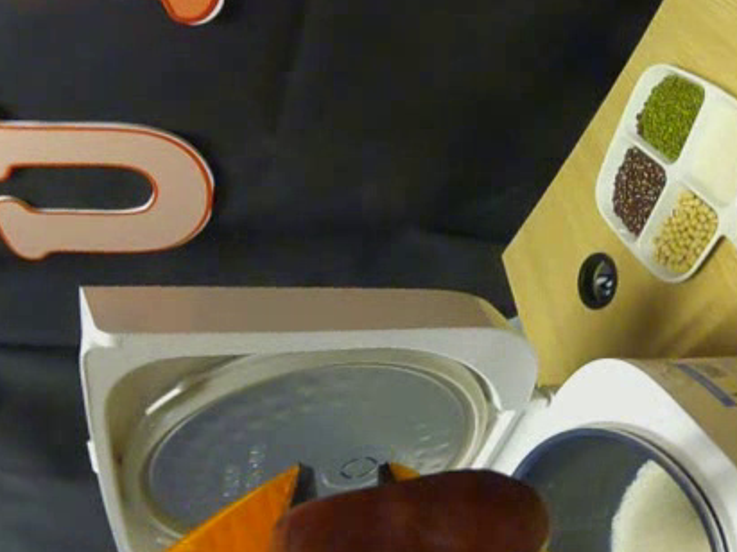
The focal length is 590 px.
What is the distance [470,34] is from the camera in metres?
0.493

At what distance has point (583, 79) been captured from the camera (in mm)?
554

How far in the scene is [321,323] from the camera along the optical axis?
22.2cm

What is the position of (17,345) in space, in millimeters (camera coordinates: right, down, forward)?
(-560, 142, 799)

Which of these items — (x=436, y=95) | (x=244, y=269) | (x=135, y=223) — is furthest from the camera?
(x=244, y=269)

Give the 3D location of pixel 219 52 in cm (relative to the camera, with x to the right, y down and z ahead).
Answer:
(-13.6, -23.0, 47.8)

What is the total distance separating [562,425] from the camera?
0.998ft

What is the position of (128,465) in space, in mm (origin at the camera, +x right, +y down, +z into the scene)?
(-109, 102, 237)

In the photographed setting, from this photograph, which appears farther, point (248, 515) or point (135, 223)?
point (135, 223)

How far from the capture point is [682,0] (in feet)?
1.348

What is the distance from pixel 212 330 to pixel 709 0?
0.485 m

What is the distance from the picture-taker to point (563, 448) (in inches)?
11.80

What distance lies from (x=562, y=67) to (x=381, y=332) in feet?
1.486

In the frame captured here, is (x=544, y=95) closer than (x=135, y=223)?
Yes

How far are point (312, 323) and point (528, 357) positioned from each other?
11.6 cm

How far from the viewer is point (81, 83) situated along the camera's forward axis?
48.0 centimetres

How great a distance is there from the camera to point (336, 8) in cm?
45.2

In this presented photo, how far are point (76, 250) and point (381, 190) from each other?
0.401m

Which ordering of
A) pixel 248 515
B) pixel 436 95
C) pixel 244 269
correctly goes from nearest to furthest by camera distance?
pixel 248 515 → pixel 436 95 → pixel 244 269

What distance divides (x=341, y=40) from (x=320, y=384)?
0.380 m

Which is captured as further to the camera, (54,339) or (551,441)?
(54,339)

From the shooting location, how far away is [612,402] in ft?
0.862
